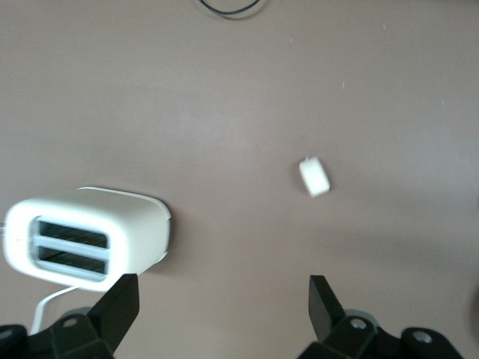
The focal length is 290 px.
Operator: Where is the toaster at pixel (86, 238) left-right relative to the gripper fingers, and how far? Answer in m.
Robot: 0.242 to the left
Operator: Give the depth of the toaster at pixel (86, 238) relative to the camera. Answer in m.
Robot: 0.468
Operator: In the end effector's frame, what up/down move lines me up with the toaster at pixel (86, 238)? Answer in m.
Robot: 0.054 down
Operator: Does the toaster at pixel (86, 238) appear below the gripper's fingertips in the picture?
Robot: no
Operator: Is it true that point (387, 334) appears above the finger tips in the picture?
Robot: no
